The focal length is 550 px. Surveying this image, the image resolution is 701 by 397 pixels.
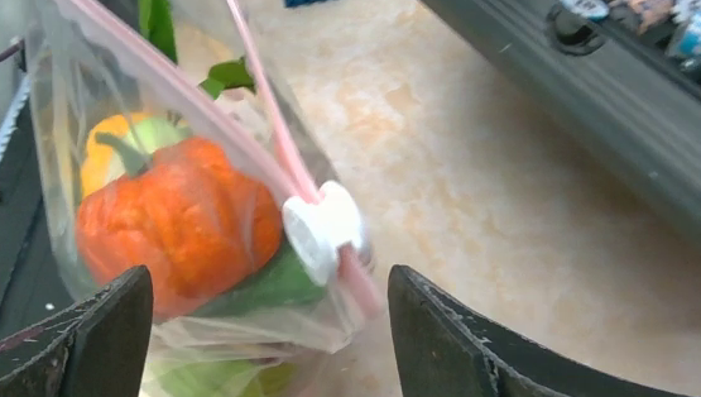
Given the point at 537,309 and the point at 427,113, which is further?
the point at 427,113

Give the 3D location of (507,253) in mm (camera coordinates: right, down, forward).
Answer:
(115, 41, 422)

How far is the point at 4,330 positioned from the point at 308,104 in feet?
1.03

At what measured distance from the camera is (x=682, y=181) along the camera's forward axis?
25.8cm

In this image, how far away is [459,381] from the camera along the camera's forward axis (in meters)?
0.09

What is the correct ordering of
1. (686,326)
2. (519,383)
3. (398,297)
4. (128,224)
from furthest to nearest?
(686,326) > (128,224) > (398,297) > (519,383)

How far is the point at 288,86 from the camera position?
51.3 centimetres

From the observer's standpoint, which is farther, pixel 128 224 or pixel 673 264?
pixel 673 264

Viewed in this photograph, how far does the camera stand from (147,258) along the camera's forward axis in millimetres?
174

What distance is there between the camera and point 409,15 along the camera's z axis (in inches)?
22.73

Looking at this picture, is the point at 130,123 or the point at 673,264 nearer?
the point at 130,123

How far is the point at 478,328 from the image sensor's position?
106mm

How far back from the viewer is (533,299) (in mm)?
402

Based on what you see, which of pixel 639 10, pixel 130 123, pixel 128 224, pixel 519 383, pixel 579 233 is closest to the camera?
pixel 519 383

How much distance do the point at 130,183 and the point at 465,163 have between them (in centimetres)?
33.4

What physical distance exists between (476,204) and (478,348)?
0.36m

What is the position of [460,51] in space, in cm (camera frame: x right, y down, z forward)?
(10.5, -14.3, 54.7)

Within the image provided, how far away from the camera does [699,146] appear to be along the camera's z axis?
0.26 m

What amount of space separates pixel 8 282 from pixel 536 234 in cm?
40.7

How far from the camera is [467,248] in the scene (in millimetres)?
424

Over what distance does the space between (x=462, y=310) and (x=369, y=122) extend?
390 millimetres

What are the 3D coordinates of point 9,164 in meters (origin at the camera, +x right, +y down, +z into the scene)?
(-0.304, -0.030, 0.453)

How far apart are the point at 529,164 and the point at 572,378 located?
406 millimetres
